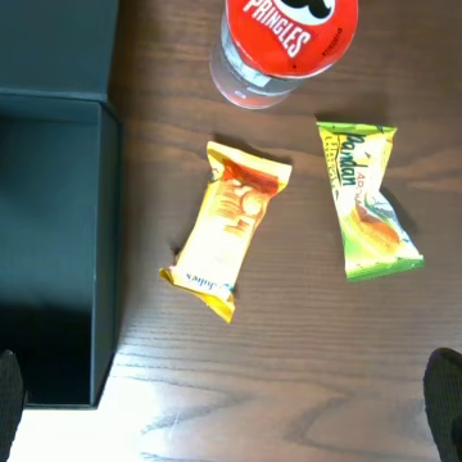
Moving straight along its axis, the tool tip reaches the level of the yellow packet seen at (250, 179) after 8.5 inches.
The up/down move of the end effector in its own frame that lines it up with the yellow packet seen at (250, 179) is 0.8 inches down.
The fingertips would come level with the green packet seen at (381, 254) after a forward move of 8.0 inches.
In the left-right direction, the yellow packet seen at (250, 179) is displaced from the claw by 0.9 inches right.
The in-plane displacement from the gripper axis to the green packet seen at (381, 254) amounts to 4.8 inches right and 2.9 inches down.
